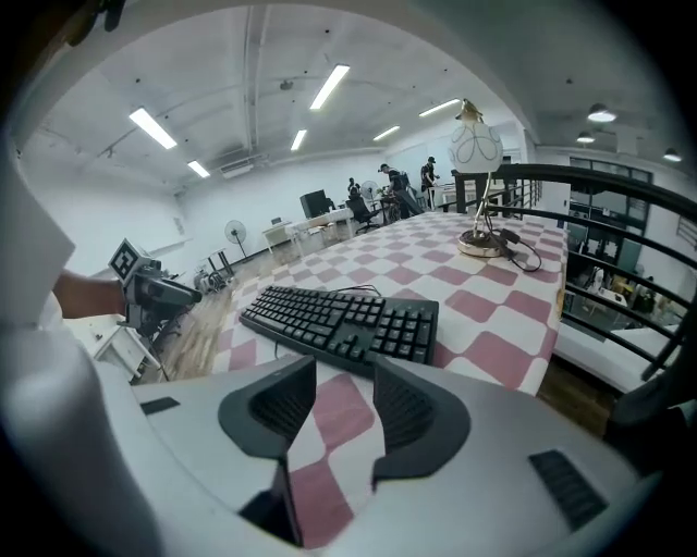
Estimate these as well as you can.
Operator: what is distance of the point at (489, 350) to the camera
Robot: The camera is separated from the point at (489, 350) by 0.18 m.
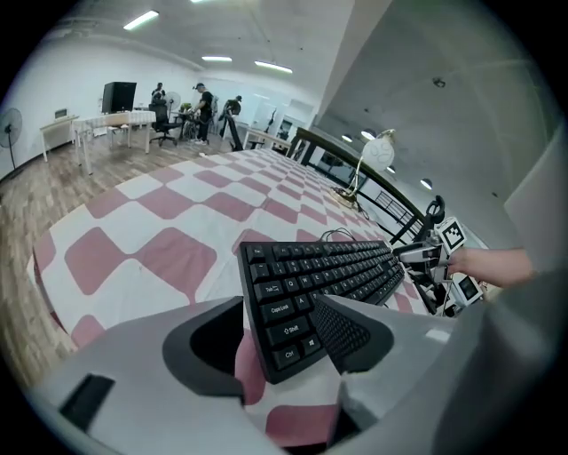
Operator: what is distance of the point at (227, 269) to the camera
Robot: The camera is separated from the point at (227, 269) by 0.15 m.
